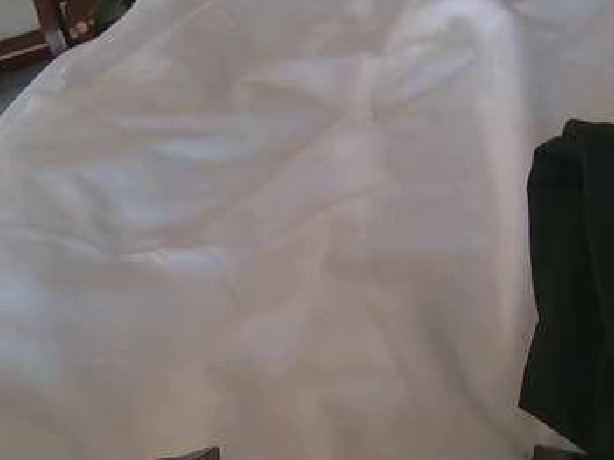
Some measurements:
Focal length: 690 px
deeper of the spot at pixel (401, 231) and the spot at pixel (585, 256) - The spot at pixel (401, 231)
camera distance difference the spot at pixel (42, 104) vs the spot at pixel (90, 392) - 214 mm
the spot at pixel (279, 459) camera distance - 206 mm
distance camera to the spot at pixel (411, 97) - 374 mm
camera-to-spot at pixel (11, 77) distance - 3406 mm
